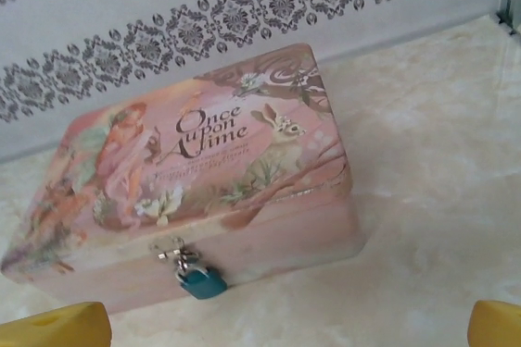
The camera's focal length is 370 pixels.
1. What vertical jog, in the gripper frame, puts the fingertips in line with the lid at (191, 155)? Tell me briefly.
Go 0.026 m down.
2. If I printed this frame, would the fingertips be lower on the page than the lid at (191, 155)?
Yes.
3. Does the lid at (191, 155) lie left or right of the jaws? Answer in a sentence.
To bring the tool in line with the lid at (191, 155), nudge it left.
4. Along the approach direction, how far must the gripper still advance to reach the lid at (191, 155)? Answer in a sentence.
In the gripper's forward direction, the gap from the tips to the lid at (191, 155) measures 0.180 m.
